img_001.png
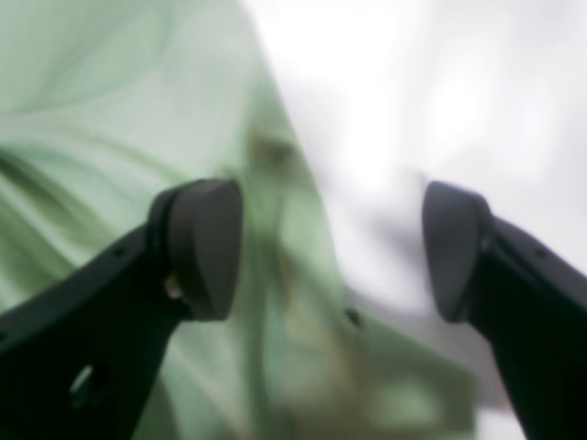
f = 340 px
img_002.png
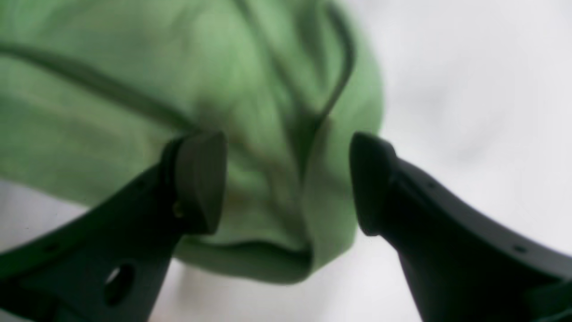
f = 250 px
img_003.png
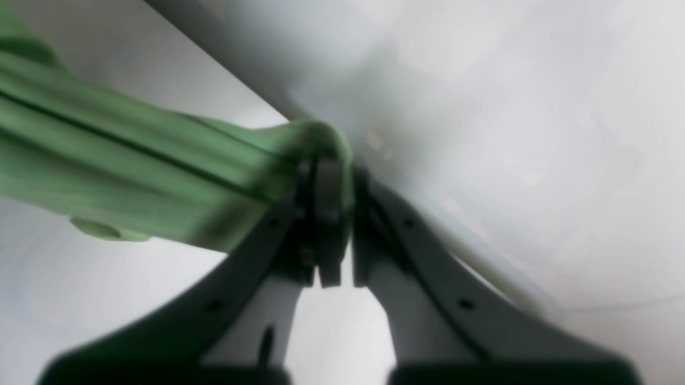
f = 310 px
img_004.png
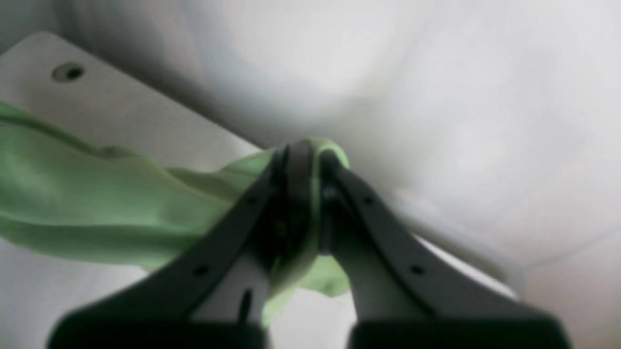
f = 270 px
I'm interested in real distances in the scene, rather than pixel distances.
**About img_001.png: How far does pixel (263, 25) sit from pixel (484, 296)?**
12.9 centimetres

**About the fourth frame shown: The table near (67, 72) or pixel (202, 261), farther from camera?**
the table near (67, 72)

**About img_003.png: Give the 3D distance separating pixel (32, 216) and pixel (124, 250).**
9.8 centimetres

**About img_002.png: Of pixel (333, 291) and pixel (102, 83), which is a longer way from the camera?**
pixel (333, 291)

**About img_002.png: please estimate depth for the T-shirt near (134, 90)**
12.6 centimetres

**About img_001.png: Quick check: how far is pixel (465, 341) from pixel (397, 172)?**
6.1 centimetres

